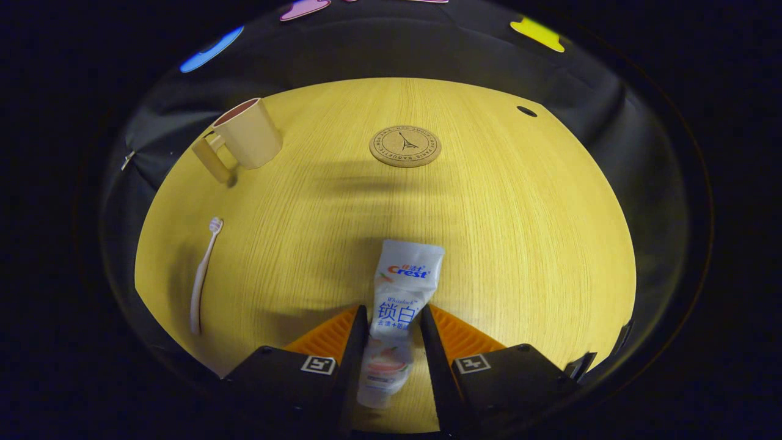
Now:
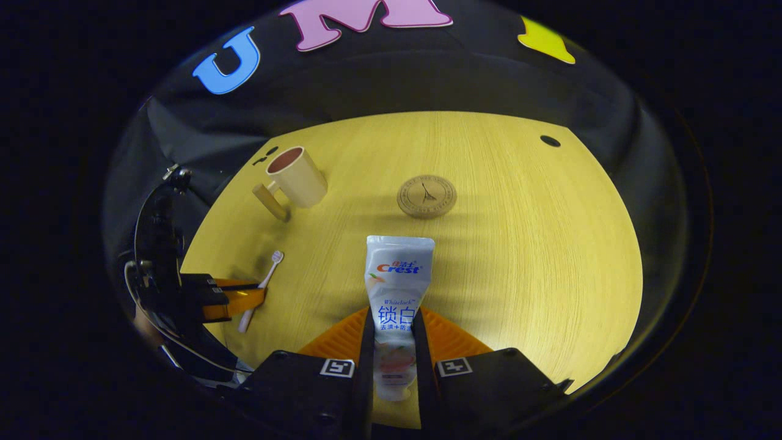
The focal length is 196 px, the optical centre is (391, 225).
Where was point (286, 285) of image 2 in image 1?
[232, 260]
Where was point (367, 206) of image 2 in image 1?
[332, 158]
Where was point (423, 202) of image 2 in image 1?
[402, 150]
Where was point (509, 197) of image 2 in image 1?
[498, 152]
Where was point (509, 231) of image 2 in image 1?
[505, 184]
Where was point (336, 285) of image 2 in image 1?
[295, 257]
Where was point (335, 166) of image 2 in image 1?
[294, 123]
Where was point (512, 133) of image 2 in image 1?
[490, 101]
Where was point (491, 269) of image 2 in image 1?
[496, 224]
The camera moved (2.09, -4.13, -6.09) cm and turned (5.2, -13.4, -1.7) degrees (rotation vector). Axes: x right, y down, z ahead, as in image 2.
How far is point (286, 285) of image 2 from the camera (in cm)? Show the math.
Same point in image 1: (232, 260)
Lens distortion: too large to triangulate
Depth ≈ 24.8 cm
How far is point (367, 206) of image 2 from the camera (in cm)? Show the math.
Same point in image 1: (332, 158)
Lens distortion: too large to triangulate
Depth ≈ 30.1 cm
